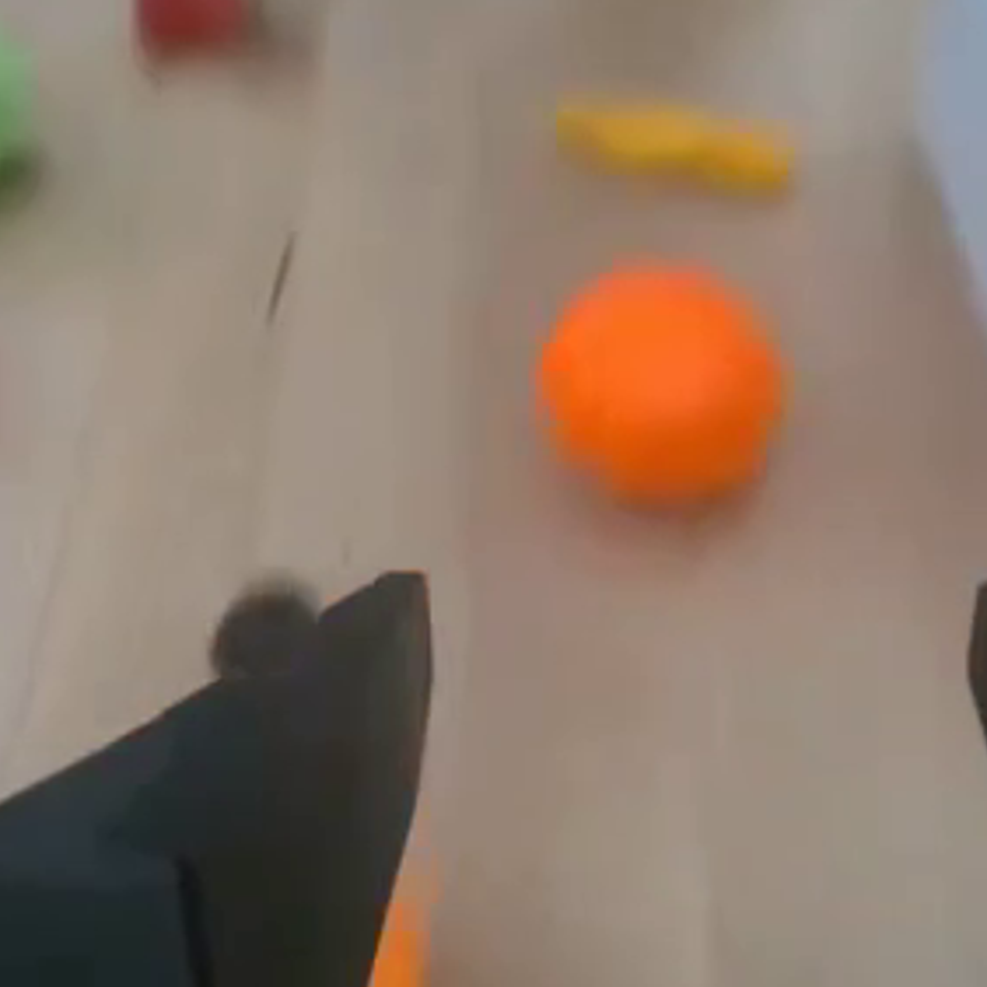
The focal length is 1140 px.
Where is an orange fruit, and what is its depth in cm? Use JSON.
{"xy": [656, 369], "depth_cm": 23.2}
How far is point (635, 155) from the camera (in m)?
0.303
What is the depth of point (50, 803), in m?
0.064
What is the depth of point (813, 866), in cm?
21.5
